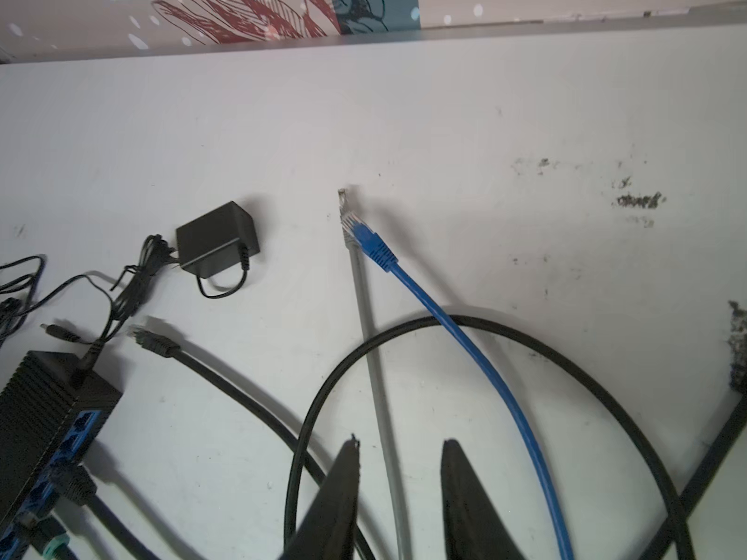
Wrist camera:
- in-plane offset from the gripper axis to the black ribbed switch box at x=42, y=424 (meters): left by 0.23, then down by 0.09
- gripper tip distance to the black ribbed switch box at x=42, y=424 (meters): 0.26
